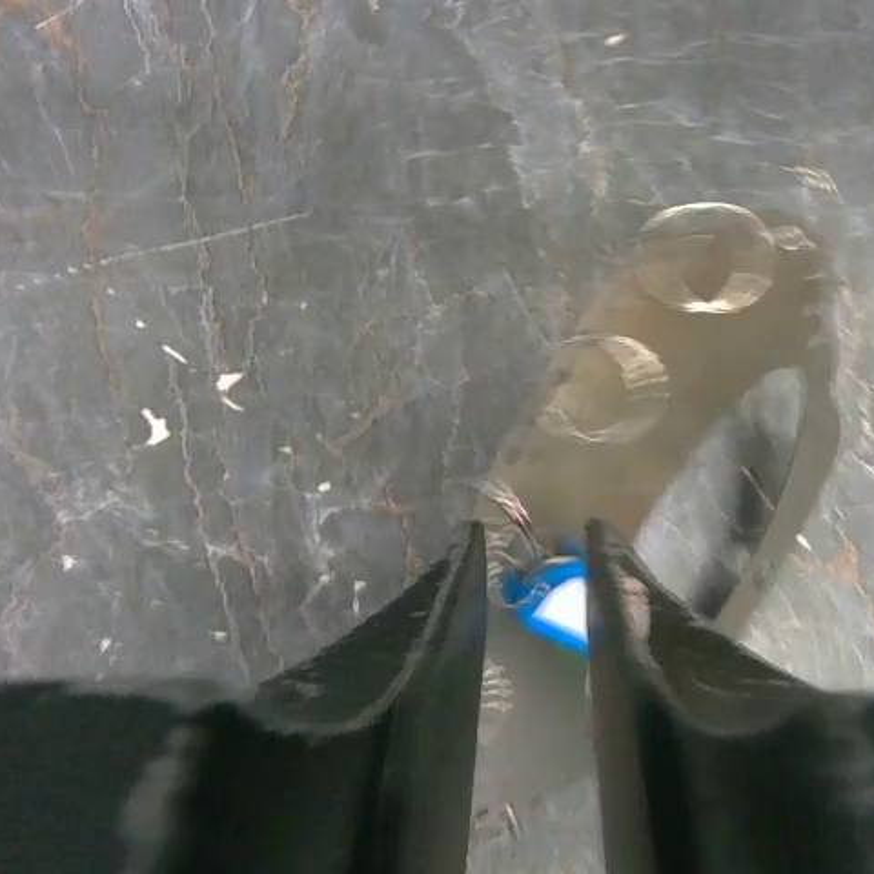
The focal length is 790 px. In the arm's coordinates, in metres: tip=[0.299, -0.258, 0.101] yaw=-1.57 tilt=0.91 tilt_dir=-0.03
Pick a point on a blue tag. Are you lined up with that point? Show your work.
Blue tag: pixel (545, 592)
Going straight down, the gripper lands at: (521, 509)
Gap right in the image ≈ 0.004 m
Gap up in the image ≈ -0.017 m
Image right, in the arm's axes = (cos(yaw), sin(yaw)) = (cos(-1.57), sin(-1.57)) = (0.001, -1.000)
Image up, in the arm's axes = (-sin(yaw), cos(yaw)) = (1.000, 0.001)
Move = gap right × image right + gap up × image up = 0.004 × (0.001, -1.000) + (-0.017) × (1.000, 0.001) = (-0.017, -0.004) m
Goal = tip + move = (0.299, -0.258) + (-0.017, -0.004) = (0.282, -0.262) m
Length of the move = √((-0.017)² + (-0.004)²) = 0.017 m
Lined up (within 0.02 m)? 0.017 < 0.02, so yes
